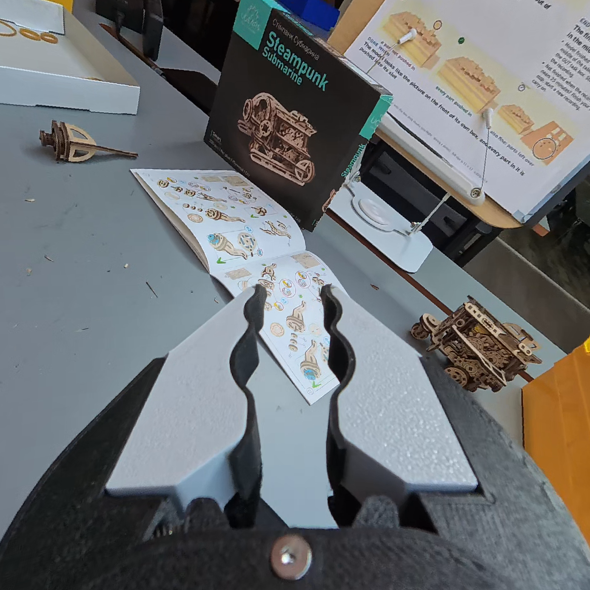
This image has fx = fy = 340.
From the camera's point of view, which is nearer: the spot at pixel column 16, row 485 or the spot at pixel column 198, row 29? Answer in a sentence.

I'd say the spot at pixel column 16, row 485.

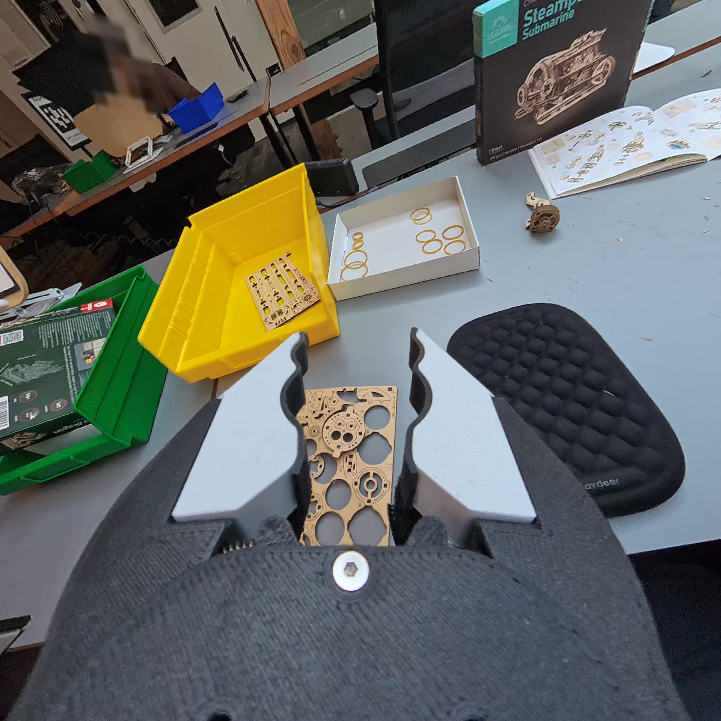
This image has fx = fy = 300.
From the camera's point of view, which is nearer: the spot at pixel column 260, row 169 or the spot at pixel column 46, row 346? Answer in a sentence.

I'd say the spot at pixel column 46, row 346.

